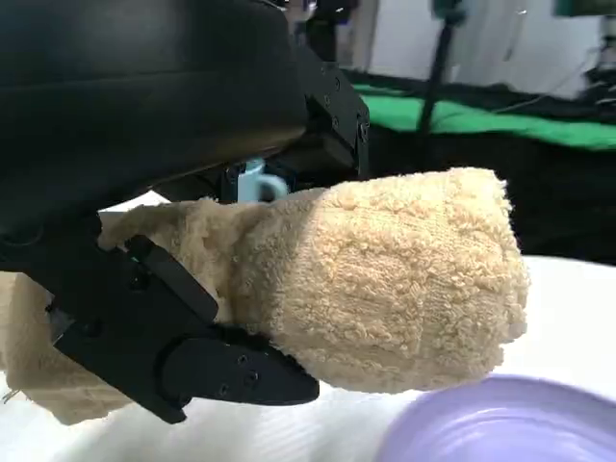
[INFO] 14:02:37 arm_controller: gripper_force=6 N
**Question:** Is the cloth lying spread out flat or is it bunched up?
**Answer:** It is bunched up rather than spread out flat.

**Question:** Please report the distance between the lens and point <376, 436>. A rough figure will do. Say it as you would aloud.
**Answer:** twenty-one centimetres

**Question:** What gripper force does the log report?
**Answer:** The log reports a gripper force of 6 N.

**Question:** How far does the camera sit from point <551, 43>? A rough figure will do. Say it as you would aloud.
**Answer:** one hundred sixty-three centimetres

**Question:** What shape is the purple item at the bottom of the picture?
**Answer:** Round, with a curved rim

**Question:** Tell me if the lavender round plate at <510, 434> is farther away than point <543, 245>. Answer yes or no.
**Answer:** no

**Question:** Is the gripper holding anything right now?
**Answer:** Yes, it is holding a tan, fluffy cloth between its black fingers.

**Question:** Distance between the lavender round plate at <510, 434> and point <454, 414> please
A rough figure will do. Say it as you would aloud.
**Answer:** three centimetres

